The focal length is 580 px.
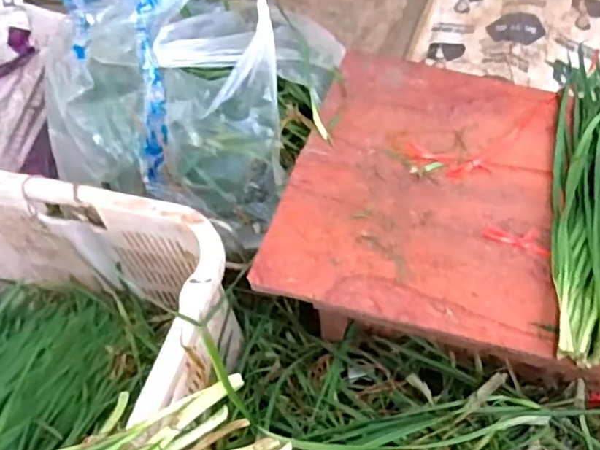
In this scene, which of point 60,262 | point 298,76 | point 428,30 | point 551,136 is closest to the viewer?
point 551,136

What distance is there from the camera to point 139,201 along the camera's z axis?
715 millimetres

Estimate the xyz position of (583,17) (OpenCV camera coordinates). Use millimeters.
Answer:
(601, -436, 1195)

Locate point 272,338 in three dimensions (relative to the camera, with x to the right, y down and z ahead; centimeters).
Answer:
(-3.6, 16.7, 84.5)

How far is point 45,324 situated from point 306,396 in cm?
40.4

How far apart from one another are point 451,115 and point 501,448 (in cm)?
40.5

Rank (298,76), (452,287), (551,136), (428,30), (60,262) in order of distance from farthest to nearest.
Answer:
1. (428,30)
2. (60,262)
3. (298,76)
4. (551,136)
5. (452,287)

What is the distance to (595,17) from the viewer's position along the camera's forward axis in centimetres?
120.0

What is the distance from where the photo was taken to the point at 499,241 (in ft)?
2.03

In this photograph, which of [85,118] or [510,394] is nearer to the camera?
[510,394]

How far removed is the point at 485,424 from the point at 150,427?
1.260 feet

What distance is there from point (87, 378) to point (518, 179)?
614 mm

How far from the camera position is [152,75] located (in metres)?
0.77

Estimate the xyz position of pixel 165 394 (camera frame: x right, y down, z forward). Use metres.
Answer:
(-0.128, 0.167, 0.577)

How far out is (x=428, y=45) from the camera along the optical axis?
1235 millimetres

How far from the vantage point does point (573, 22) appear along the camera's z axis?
1.18 m

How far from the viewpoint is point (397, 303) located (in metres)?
0.59

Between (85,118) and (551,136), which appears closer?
(551,136)

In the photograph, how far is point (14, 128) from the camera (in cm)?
112.6

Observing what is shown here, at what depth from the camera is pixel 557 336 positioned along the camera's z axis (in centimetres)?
54.0

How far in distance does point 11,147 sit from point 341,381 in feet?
2.49

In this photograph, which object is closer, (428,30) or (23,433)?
(23,433)

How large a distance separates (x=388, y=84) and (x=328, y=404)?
1.350 ft
